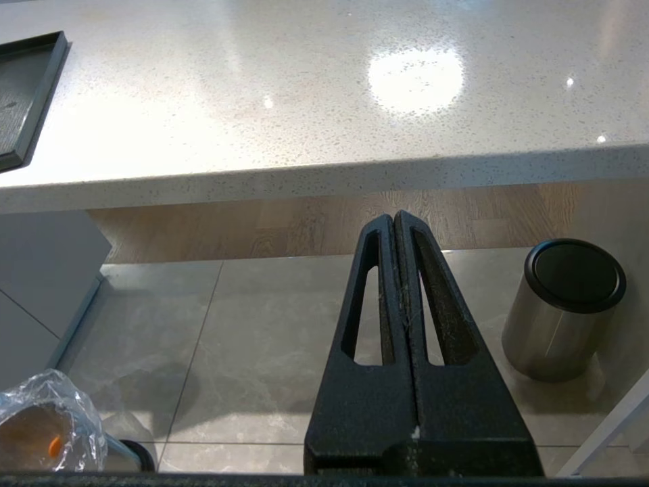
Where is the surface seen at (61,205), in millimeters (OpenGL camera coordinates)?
(-273, 40, -478)

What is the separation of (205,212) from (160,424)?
0.779 metres

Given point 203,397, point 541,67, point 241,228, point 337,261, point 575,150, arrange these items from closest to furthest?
point 575,150 → point 541,67 → point 203,397 → point 337,261 → point 241,228

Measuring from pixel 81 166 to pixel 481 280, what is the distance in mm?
1068

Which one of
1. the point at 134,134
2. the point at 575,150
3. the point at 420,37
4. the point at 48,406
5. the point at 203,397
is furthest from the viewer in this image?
the point at 203,397

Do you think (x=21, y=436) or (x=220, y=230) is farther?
(x=220, y=230)

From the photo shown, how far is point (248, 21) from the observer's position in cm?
68.1

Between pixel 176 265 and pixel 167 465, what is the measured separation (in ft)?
2.089

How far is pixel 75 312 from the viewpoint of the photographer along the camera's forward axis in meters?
1.298

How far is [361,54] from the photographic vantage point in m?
0.547

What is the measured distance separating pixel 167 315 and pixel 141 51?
0.881 meters

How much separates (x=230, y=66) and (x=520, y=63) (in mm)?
360

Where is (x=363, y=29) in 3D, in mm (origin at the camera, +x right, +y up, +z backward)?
(55, 295, -598)

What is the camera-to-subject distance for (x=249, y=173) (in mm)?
420

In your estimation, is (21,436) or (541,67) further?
(21,436)

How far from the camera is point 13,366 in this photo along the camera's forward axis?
1.114m

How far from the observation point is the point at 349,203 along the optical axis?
1.567 meters

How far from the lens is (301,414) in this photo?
108.1cm

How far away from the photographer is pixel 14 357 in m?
1.115

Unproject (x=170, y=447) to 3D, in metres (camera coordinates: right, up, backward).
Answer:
(-0.374, -0.499, -1.093)

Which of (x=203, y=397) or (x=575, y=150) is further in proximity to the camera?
(x=203, y=397)

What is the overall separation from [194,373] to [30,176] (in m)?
0.854

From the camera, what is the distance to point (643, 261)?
831mm
